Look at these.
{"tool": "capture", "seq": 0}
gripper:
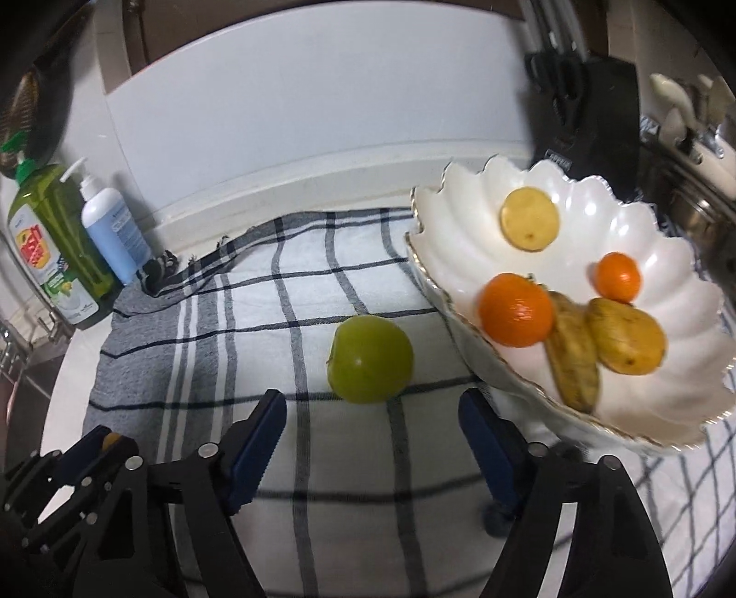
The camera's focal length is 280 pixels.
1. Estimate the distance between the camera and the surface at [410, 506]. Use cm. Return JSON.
{"value_cm": 12.1}
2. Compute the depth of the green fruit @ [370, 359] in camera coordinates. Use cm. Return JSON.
{"value_cm": 13.6}
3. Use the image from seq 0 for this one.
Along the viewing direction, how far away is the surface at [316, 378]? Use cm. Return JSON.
{"value_cm": 17.6}
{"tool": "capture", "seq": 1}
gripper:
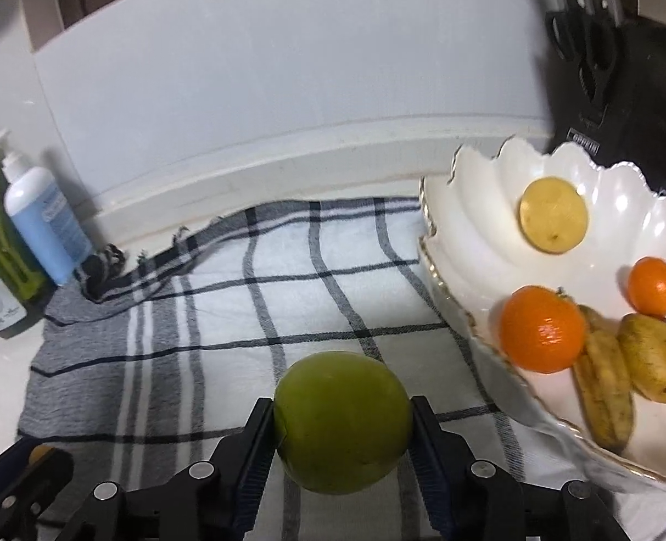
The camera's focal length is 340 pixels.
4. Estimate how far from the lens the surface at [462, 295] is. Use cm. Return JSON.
{"value_cm": 16.6}
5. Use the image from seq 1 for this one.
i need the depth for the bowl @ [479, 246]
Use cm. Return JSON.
{"value_cm": 21.3}
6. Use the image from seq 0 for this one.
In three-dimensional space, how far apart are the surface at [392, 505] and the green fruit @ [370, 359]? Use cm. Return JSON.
{"value_cm": 7.9}
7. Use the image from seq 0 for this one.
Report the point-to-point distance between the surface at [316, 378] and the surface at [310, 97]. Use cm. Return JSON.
{"value_cm": 28.1}
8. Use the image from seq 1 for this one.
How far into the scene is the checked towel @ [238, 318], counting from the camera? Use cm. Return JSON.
{"value_cm": 22.2}
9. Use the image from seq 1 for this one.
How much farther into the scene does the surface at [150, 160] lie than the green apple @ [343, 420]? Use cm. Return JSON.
{"value_cm": 21.2}
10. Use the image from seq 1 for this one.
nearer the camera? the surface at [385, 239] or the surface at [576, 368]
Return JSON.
{"value": "surface at [576, 368]"}
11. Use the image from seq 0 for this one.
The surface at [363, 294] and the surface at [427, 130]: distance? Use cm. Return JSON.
{"value_cm": 22.8}
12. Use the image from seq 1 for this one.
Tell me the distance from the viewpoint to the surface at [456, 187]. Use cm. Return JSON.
{"value_cm": 21.1}
